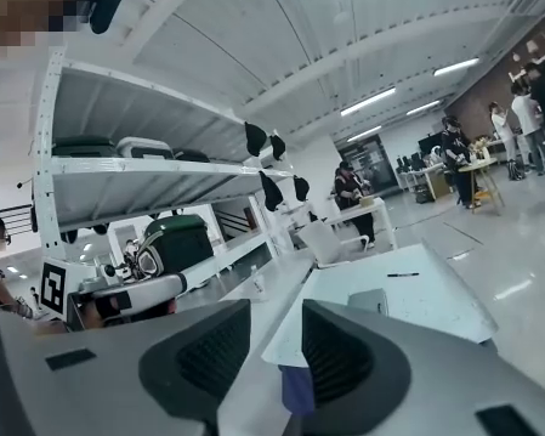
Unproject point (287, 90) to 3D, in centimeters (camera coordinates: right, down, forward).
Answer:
(20.9, -186.4, 233.9)

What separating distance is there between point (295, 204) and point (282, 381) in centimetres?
539.0

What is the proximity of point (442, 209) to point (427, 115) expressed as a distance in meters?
3.460

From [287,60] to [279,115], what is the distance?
4.865 feet

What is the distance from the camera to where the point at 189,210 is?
13.944ft

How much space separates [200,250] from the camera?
31.81 inches

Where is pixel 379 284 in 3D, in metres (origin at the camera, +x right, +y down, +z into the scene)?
(0.468, 0.297, 0.715)

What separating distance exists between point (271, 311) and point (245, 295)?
38.1cm

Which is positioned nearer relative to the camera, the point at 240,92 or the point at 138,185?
the point at 138,185

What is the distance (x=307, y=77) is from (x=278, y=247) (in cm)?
239.7

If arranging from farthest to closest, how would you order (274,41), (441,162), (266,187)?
(441,162), (274,41), (266,187)

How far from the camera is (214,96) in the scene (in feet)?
6.804

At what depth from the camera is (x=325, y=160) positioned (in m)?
5.263

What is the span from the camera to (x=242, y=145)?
1730 millimetres

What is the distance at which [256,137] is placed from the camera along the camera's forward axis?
1.266 metres

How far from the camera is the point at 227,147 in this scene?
1.661 m

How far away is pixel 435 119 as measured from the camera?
3930 mm

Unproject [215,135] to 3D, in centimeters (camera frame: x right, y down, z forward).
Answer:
(-45.7, -65.6, 134.7)

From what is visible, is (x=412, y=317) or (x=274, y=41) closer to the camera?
(x=412, y=317)

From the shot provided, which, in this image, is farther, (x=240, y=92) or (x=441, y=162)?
(x=441, y=162)

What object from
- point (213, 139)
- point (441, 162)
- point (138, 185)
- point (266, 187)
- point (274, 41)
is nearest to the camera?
point (138, 185)

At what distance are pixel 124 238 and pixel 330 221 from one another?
6.613 m

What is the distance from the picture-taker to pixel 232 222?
18.471 feet
